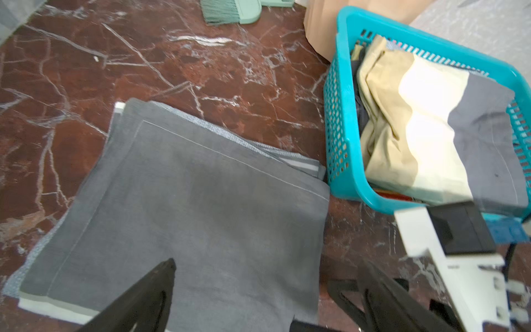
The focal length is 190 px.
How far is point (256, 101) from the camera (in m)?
0.298
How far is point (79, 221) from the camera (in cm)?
19.3
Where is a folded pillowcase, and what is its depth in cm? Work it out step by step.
Location: (187, 187)
Edge pixels: (70, 207), (323, 232)
Size in pixels = √((323 − 70)² + (232 − 207)²) = 254 px
True size ≈ 29.4 cm
Depth = focal length × true size / size in pixels = 190 × 29.4 / 254 = 22.0 cm
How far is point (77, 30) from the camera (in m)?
0.263
